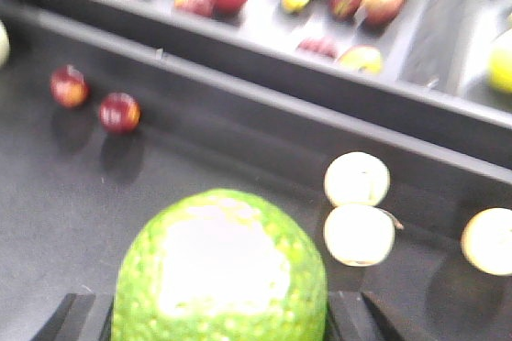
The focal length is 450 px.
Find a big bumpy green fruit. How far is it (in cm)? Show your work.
Pixel: (218, 313)
Opposite edges: (113, 314), (324, 314)
Apparent size = 324 − 113 = 211 px
True size ≈ 5.1 cm
Distance = focal length × true size ÷ apparent size = 450 × 5.1 ÷ 211 = 10.9 cm
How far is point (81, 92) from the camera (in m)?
0.738
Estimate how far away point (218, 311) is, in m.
0.099
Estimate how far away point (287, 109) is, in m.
0.698
